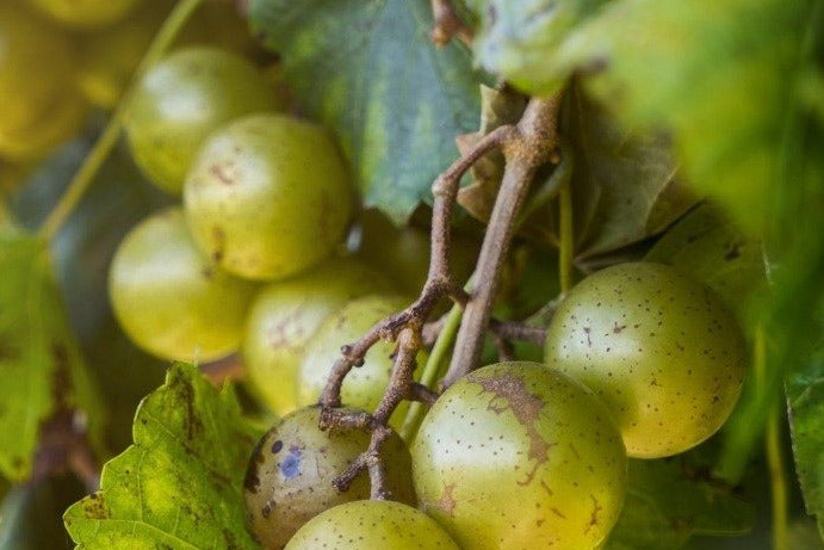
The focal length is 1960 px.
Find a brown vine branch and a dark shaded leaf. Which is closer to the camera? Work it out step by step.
Brown vine branch: at (502, 223), depth ≈ 22.7 cm
Dark shaded leaf: at (366, 62), depth ≈ 26.9 cm
Comparison: 22.7 < 26.9
Closer to the camera: brown vine branch
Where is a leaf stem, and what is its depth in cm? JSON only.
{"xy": [144, 66], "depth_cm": 30.8}
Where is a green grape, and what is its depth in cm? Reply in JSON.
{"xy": [520, 471], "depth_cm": 20.7}
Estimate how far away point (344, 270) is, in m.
0.266
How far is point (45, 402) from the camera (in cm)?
30.1
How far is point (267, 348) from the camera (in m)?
0.263
